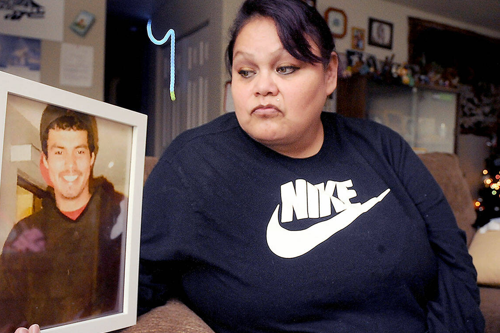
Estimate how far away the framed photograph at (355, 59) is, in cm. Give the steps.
Edge pixels: (346, 56), (363, 56)
True size ≈ 15.4 cm
Size in pixels = 363 − 346 = 17 px
Focal length ≈ 420 px
Depth = focal length × true size ÷ size in pixels = 420 × 15.4 ÷ 17 = 380.5 cm
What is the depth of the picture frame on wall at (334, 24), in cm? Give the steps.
Edge pixels: (328, 7), (343, 37)
True size ≈ 30.3 cm
Size in pixels = √((343 − 328)² + (37 − 7)²) = 34 px
Depth = focal length × true size ÷ size in pixels = 420 × 30.3 ÷ 34 = 374.3 cm
